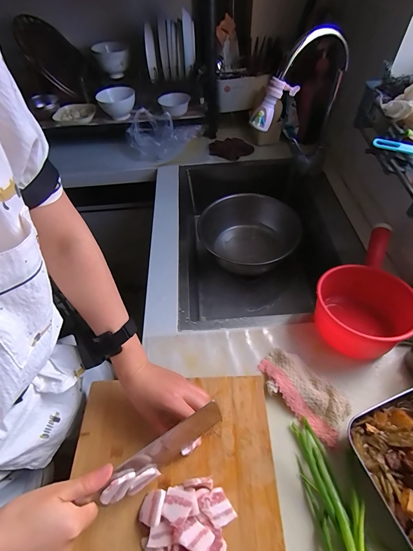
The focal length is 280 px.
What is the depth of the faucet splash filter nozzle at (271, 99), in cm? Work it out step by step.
Opposite edges: (285, 82), (260, 131)
Physical size: about 12.4 cm
Apparent size = sqrt((285 - 260)^2 + (131 - 82)^2) = 55 px
Depth = focal length * physical size / apparent size = 280 * 12.4 / 55 = 63.1 cm
